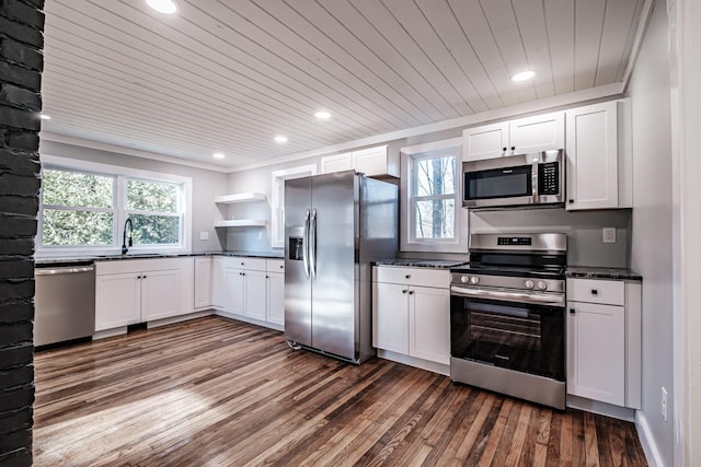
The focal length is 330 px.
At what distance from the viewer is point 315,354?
3354mm

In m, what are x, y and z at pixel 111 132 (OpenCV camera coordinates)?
(-2.75, -1.16, 3.77)

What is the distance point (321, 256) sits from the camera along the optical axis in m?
3.30

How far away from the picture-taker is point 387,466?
171 cm

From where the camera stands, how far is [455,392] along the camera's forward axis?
8.37 feet

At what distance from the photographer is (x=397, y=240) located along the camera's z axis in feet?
12.1

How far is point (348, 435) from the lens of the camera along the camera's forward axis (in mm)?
1974

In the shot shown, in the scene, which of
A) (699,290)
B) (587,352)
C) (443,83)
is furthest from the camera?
(443,83)

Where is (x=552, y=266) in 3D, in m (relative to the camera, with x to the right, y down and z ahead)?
(1.64, 0.27, 2.66)

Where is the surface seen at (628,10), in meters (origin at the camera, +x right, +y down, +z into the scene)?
(1.46, -1.18, 1.73)

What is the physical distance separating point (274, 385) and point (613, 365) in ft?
7.82

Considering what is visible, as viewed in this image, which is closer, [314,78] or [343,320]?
[314,78]

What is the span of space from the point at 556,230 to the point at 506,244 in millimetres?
404

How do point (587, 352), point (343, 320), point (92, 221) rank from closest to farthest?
point (587, 352)
point (343, 320)
point (92, 221)

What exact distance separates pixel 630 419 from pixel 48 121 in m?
5.63

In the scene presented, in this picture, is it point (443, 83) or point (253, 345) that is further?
point (253, 345)

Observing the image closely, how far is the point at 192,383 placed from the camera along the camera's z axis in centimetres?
267

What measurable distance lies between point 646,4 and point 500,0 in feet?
2.44

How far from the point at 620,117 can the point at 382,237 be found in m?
2.11

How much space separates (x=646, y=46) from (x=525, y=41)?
0.62 metres

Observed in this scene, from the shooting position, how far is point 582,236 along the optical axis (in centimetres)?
267

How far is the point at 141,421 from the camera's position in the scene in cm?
211

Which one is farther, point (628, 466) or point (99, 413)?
point (99, 413)
